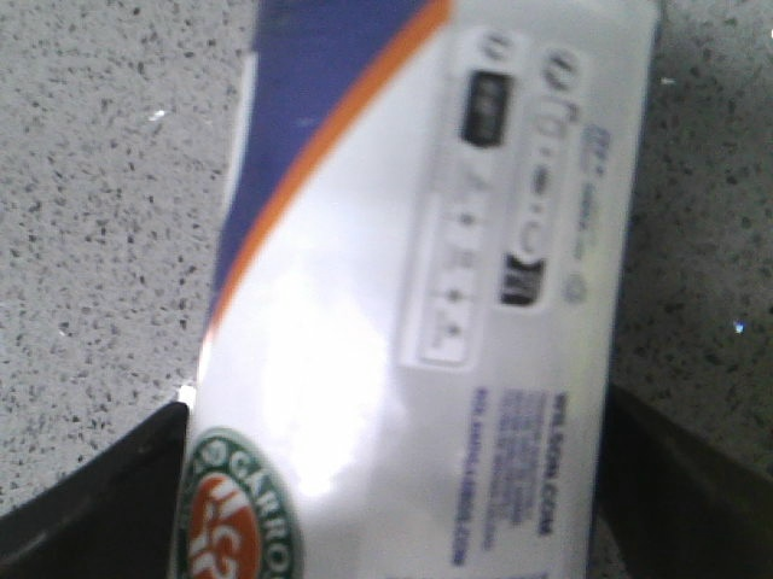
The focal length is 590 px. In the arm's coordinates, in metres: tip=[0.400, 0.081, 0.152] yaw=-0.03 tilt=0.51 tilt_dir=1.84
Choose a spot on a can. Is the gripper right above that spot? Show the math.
Can: pixel (424, 300)
Spot straight below the gripper: (397, 438)
Offset right in the image ≈ 0.010 m
Offset up in the image ≈ 0.022 m
Image right, in the arm's axes = (cos(yaw), sin(yaw)) = (cos(-0.03), sin(-0.03)) = (1.000, -0.030)
Image up, in the arm's axes = (-sin(yaw), cos(yaw)) = (0.030, 1.000)
Move = offset right · image right + offset up · image up = 0.010 · (1.000, -0.030) + 0.022 · (0.030, 1.000) = (0.011, 0.022) m
New position = tip + move = (0.400, 0.081) + (0.011, 0.022) = (0.411, 0.103) m
Length of the move = √(0.011² + 0.022²) = 0.025 m
Lined up (within 0.02 m)? 0.025 ≥ 0.02, so no
